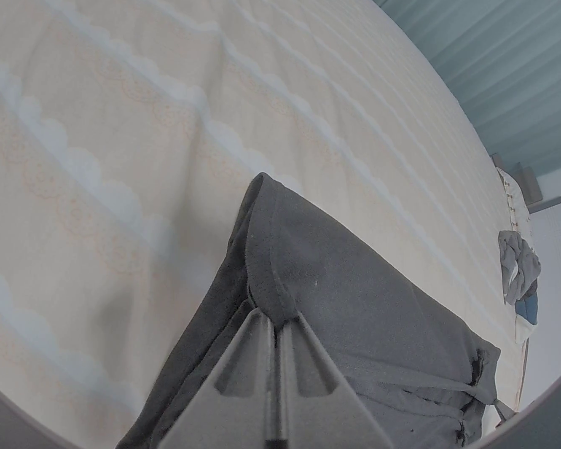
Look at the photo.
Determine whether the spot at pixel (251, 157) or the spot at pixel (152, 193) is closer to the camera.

spot at pixel (152, 193)

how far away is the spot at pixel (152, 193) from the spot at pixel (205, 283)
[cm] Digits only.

5.4

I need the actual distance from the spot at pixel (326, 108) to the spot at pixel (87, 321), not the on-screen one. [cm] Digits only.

23.6

